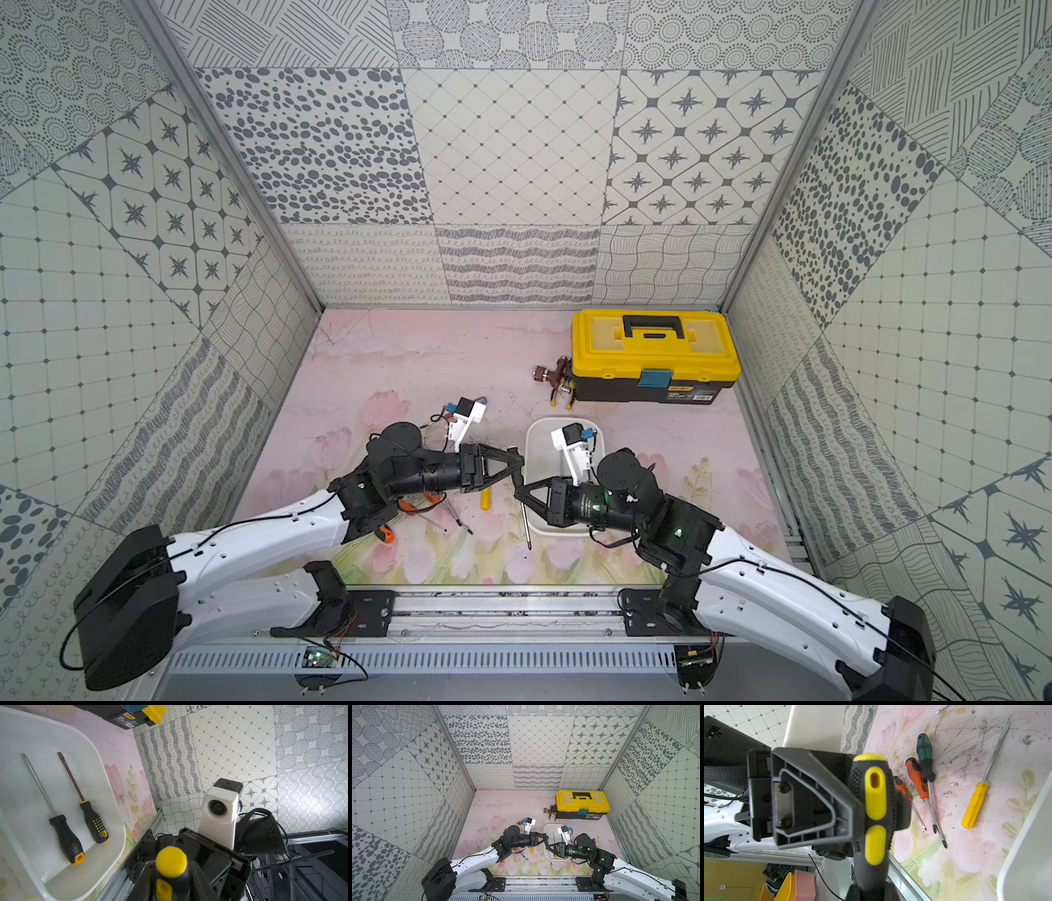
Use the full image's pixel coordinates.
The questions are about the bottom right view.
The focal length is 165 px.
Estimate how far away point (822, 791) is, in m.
0.086
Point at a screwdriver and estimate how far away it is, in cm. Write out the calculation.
Position in the image: (874, 807)
Endpoints: (852, 844), (890, 841)
Apparent span = sqrt((890 - 852)^2 + (844 - 841)^2) = 38 px
True span ≈ 1.9 cm
Distance = focal length * true span / apparent span = 165 * 1.9 / 38 = 8.2 cm
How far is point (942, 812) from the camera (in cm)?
31.2
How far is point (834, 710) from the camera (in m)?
0.135
